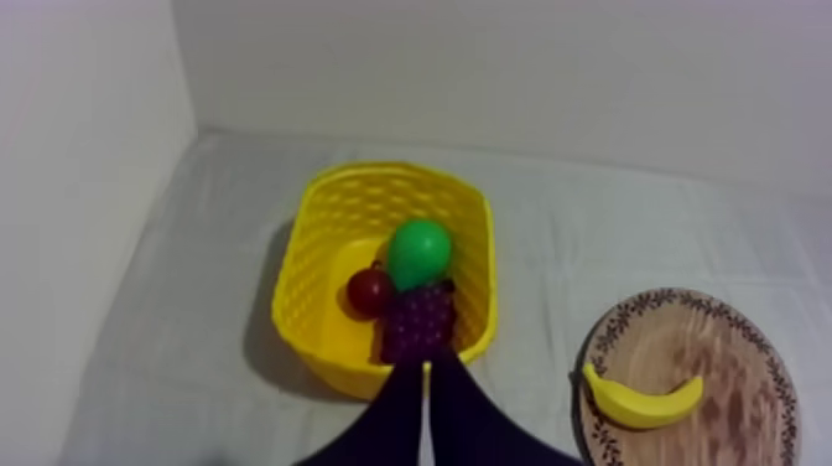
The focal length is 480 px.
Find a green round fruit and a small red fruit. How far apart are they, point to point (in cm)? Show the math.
Green round fruit: at (420, 244), depth ≈ 48.2 cm
Small red fruit: at (370, 289), depth ≈ 47.1 cm
Difference across the image ≈ 6.6 cm
Depth difference = 48.2 - 47.1 = 1.1 cm
Total distance = sqrt(difference across the image^2 + depth difference^2) = sqrt(6.6^2 + 1.1^2) = 6.7 cm
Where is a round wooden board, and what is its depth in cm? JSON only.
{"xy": [671, 337], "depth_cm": 49.5}
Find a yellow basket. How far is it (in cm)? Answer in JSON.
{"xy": [362, 196], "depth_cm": 51.2}
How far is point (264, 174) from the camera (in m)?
0.636
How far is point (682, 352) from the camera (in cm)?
48.3
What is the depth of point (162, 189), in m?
0.609
